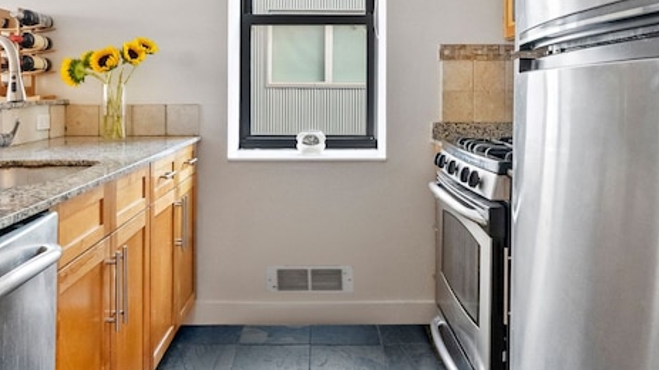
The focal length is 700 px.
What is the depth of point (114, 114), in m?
3.229
